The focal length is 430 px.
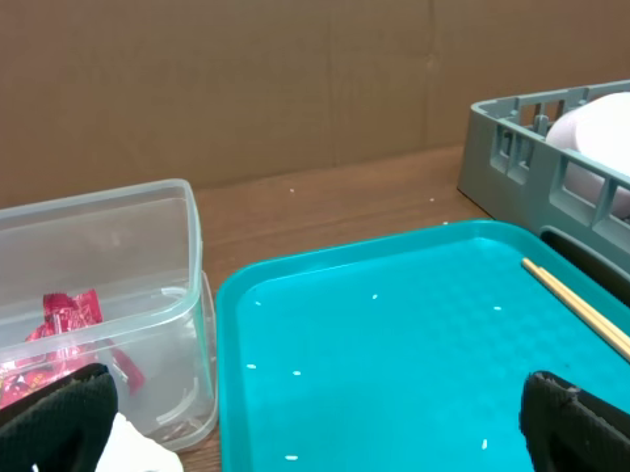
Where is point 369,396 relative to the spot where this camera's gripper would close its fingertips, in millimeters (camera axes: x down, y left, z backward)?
(74, -36, -189)

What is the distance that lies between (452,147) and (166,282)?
0.472 m

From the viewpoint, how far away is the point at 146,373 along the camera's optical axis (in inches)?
9.19

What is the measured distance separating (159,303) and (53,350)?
0.179 meters

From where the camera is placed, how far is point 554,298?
34.9 centimetres

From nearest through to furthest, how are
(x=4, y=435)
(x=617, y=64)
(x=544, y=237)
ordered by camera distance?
(x=4, y=435)
(x=544, y=237)
(x=617, y=64)

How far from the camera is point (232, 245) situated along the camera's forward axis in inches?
18.52

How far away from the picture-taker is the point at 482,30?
23.25 inches

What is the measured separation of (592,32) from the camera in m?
0.627

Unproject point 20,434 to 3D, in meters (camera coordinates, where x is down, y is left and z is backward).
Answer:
(0.031, 0.046, -0.067)

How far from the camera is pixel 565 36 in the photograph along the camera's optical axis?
2.035 ft

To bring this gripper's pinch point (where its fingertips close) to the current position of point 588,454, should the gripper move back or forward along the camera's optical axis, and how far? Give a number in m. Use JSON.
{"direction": "back", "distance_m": 0.022}

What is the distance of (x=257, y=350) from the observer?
13.01 inches

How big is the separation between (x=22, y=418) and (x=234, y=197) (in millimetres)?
519

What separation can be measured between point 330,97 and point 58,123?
1.151 ft

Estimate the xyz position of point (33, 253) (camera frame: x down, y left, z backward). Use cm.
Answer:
(1.5, 23.6, -35.8)

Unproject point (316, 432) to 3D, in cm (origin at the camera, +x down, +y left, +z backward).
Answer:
(12.3, -0.1, -26.7)

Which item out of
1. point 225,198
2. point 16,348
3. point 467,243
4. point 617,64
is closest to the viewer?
point 16,348

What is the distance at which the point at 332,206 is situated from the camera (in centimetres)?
52.6

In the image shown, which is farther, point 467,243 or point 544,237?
point 467,243

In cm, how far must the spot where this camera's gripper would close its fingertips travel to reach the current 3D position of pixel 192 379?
18.3

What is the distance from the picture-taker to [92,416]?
0.284ft

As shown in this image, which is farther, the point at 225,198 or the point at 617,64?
the point at 617,64

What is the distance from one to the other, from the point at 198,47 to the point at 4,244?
0.318 meters

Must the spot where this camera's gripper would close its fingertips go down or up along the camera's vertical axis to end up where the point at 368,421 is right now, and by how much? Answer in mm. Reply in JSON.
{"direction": "down", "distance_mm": 84}

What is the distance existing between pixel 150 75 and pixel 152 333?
1.365 ft

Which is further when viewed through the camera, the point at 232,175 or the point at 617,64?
the point at 617,64
